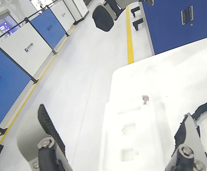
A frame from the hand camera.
The blue cabinet at (188, 6) is at a depth of 1.00 meters.
The surface at (49, 103) is at a depth of 2.33 meters.
The surface at (23, 13) is at a depth of 5.72 meters.
The surface at (139, 29) is at a depth of 2.66 meters.
The surface at (41, 88) is at a depth of 3.01 meters.
The surface at (79, 77) is at a depth of 2.49 meters.
